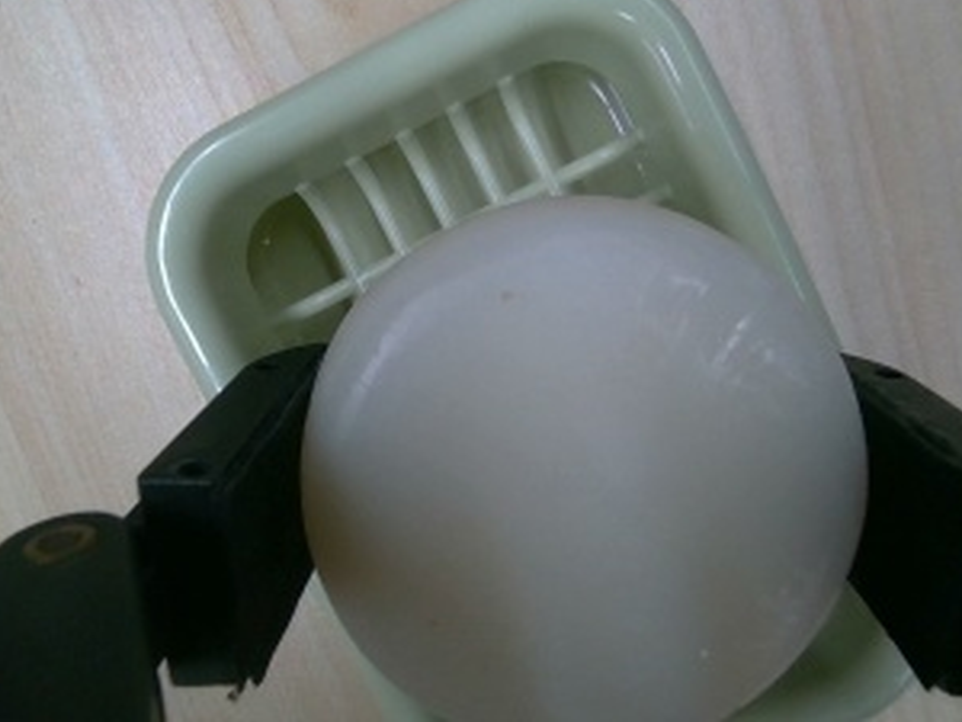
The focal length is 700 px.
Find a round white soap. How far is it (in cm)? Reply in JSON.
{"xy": [585, 441], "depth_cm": 7.1}
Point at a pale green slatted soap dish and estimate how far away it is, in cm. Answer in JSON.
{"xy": [540, 94], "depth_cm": 11.6}
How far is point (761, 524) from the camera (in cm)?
7.4
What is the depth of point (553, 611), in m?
0.07
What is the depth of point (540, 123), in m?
0.12
